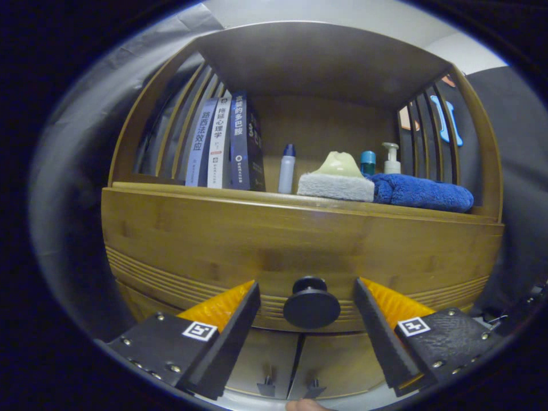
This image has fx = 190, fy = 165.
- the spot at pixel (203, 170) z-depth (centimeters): 36.6
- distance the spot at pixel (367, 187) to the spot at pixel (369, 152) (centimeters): 30.7
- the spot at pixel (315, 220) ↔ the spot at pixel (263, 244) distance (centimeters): 4.4
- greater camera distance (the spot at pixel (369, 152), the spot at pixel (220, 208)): spot at pixel (369, 152)
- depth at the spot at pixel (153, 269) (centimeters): 15.7
